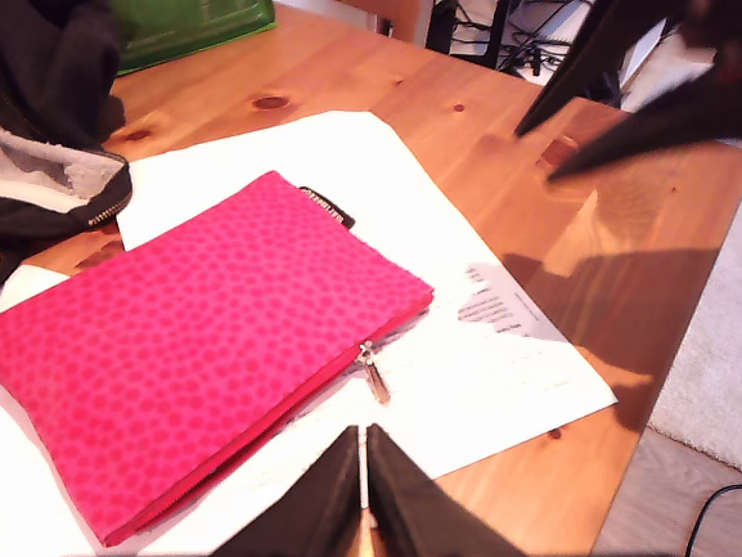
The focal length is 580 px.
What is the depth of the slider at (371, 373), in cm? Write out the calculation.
Actual size ≈ 3.2 cm
Opposite edges: (361, 344), (382, 404)
Size in the image = sqrt((382 - 361)^2 + (404 - 344)^2) = 64 px
Depth = focal length * actual size / size in the image = 580 * 3.2 / 64 = 29.0 cm
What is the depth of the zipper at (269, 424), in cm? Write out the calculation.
Actual size ≈ 19.3 cm
Opposite edges: (117, 543), (431, 300)
Size in the image = sqrt((431 - 117)^2 + (543 - 300)^2) = 397 px
Depth = focal length * actual size / size in the image = 580 * 19.3 / 397 = 28.2 cm
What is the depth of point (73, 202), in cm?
38.6
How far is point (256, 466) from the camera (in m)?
0.27
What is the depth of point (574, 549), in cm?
25.2
